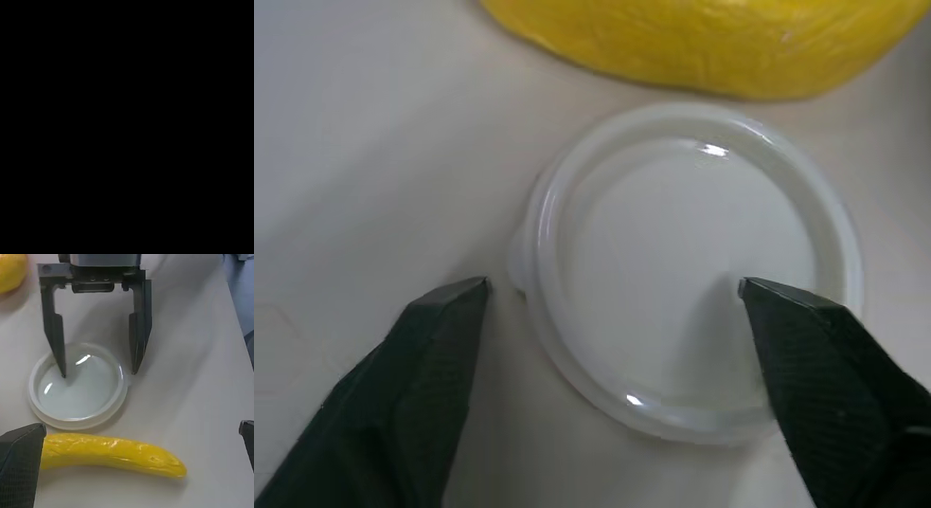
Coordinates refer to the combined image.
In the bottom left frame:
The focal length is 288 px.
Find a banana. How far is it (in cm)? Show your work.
Location: (111, 453)
Edges: (113, 467), (115, 437)
Size in the image = √((115 - 113)² + (467 - 437)²) = 30 px
Actual size ≈ 2.1 cm
Distance from the camera = focal length × actual size / size in the image = 288 × 2.1 / 30 = 20.2 cm
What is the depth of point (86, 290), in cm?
23.4
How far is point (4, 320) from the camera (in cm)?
30.8
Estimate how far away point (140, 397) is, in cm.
24.3
